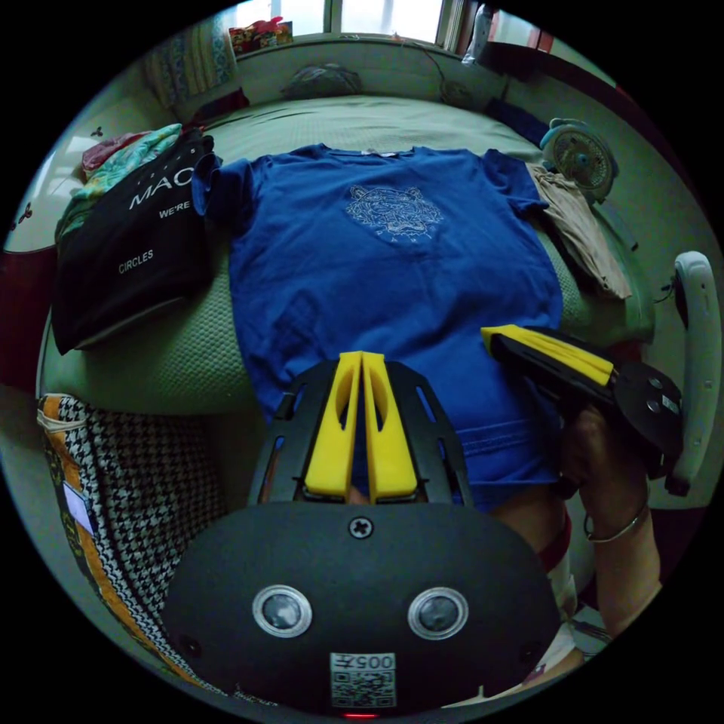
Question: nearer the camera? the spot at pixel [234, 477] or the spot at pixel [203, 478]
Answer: Pretty sure it's the spot at pixel [203, 478].

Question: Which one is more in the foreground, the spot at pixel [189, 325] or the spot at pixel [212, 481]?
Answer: It looks like the spot at pixel [189, 325] is nearer.

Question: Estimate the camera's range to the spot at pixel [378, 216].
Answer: 28.4 centimetres from the camera.

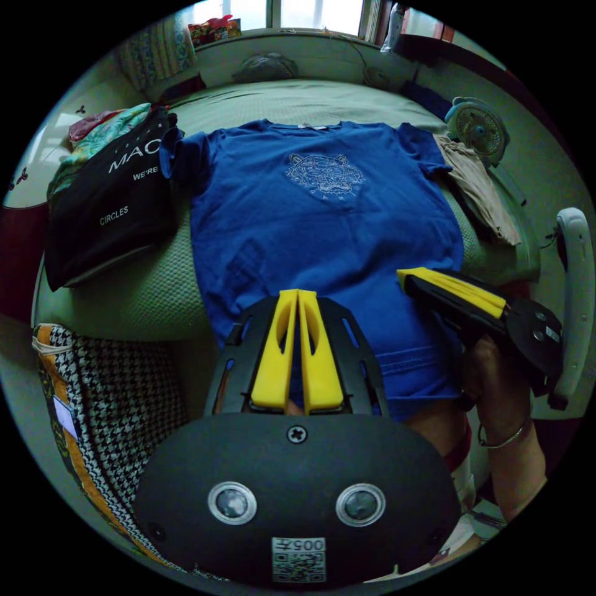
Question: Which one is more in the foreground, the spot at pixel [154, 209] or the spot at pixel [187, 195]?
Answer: It looks like the spot at pixel [154, 209] is nearer.

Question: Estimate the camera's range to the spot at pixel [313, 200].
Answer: 26.8 centimetres from the camera.

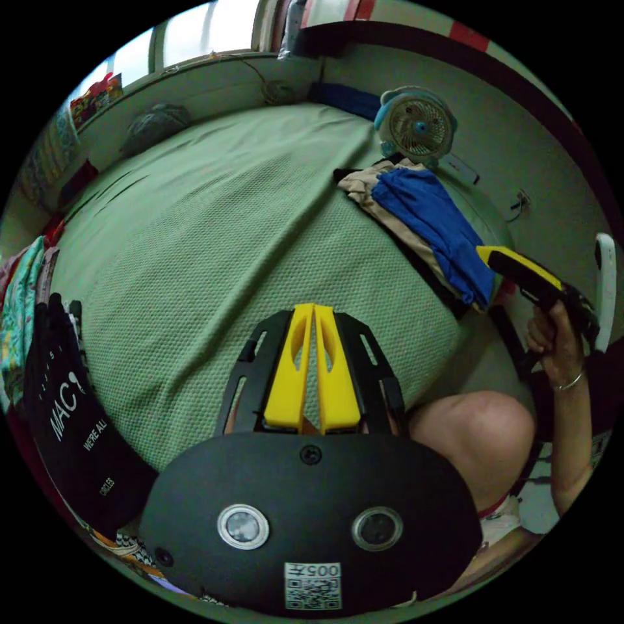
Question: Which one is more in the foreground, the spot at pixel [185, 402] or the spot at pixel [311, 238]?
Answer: It looks like the spot at pixel [185, 402] is nearer.

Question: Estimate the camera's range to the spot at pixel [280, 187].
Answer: 41.5 centimetres from the camera.

